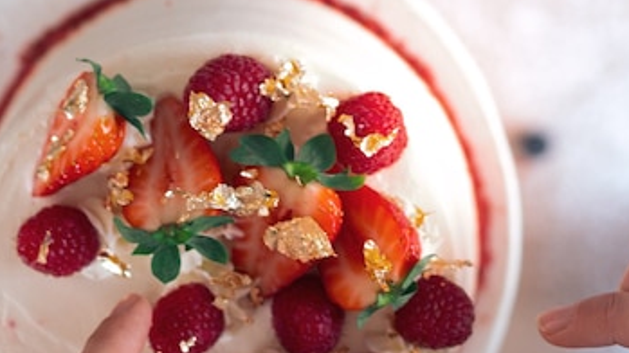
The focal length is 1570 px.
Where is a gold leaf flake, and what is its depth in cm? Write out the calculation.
Location: (233, 200)
Edges: (186, 202), (278, 199)
Apparent size = √((278 − 186)² + (202 − 199)²) = 92 px
Real size ≈ 2.5 cm
Distance = focal length × real size / apparent size = 1570 × 2.5 / 92 = 42.7 cm
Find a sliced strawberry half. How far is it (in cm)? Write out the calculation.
Location: (170, 170)
Edges: (150, 229), (184, 105)
Apparent size = √((184 − 150)² + (229 − 105)²) = 129 px
Real size ≈ 3.7 cm
Distance = focal length × real size / apparent size = 1570 × 3.7 / 129 = 45.0 cm
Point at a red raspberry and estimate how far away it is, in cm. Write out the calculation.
Location: (233, 89)
Edges: (200, 67), (269, 114)
Apparent size = √((269 − 200)² + (114 − 67)²) = 83 px
Real size ≈ 2.3 cm
Distance = focal length × real size / apparent size = 1570 × 2.3 / 83 = 43.5 cm
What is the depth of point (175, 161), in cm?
44.5
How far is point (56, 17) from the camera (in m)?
0.528
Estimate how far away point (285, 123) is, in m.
0.450
